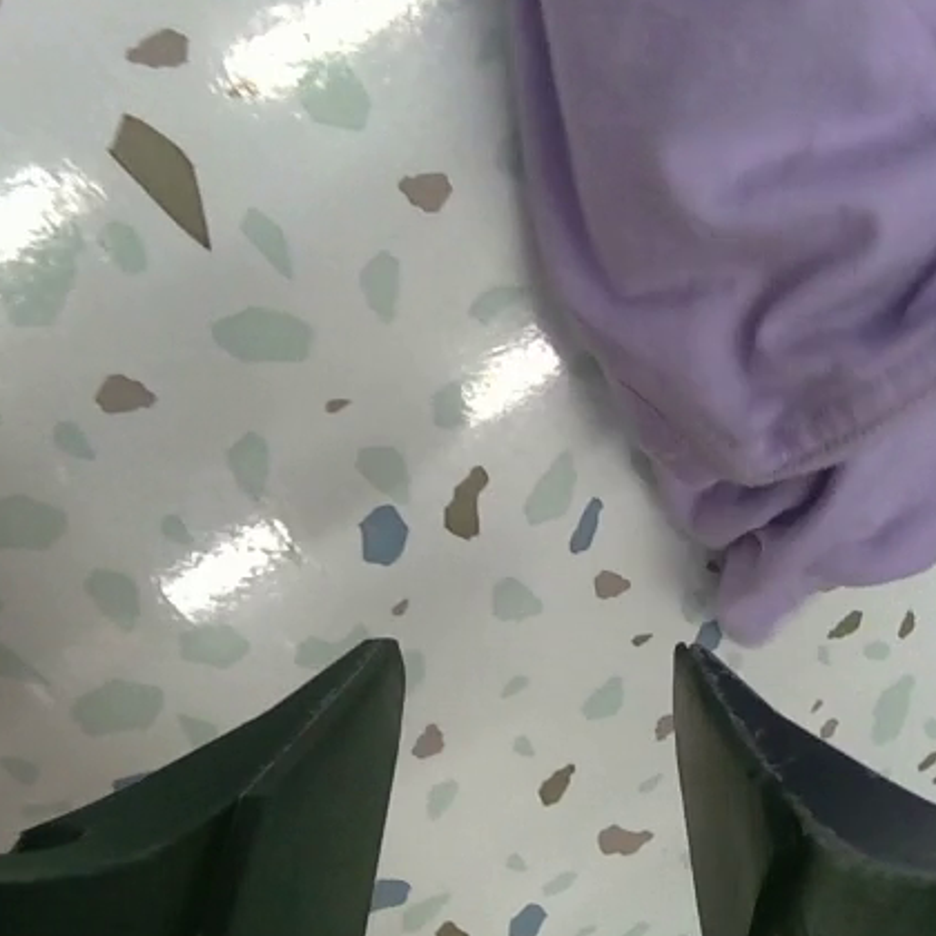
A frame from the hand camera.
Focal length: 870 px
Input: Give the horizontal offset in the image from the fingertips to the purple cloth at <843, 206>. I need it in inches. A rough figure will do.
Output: Maybe 2 inches right.
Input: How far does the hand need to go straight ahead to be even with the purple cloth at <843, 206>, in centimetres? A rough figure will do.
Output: 7 centimetres or so.
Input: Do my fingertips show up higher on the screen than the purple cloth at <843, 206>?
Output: No.
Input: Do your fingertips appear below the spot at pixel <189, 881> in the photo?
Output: No.
